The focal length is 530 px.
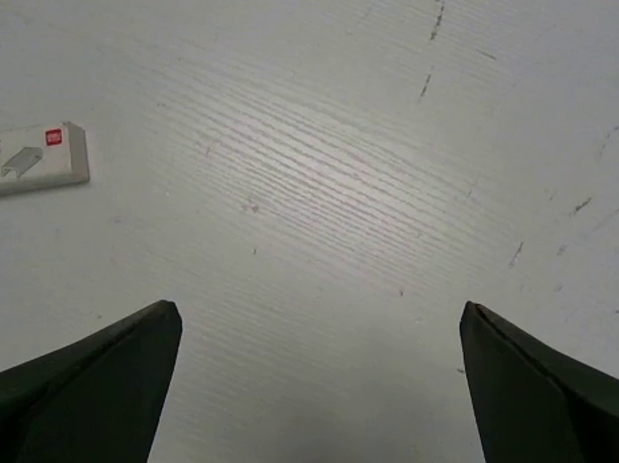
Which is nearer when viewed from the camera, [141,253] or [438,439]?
[438,439]

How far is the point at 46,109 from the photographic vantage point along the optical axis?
30.2 cm

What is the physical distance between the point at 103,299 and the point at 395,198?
16.7 centimetres

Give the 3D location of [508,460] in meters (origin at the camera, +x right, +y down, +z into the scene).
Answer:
(0.042, 0.048, 0.105)

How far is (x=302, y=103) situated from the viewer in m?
0.291

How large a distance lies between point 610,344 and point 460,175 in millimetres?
121

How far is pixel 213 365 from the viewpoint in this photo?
0.922 ft

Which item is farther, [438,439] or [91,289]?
[91,289]

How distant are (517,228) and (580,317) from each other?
5.9 centimetres

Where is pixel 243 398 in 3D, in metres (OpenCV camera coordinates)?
(-0.035, 0.089, 0.278)

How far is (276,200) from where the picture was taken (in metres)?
0.287

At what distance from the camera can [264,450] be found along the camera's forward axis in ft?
0.900

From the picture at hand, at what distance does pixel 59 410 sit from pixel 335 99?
23.3 cm

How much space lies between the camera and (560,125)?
280mm

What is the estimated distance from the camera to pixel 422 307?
0.276 meters

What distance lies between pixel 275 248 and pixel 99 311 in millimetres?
101

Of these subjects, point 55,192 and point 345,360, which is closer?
point 345,360

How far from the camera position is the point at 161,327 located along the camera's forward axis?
137mm

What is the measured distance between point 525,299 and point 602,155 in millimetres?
89

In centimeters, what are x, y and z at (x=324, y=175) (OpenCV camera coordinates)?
(0.9, -3.0, 28.7)

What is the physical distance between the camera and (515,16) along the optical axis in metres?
0.288
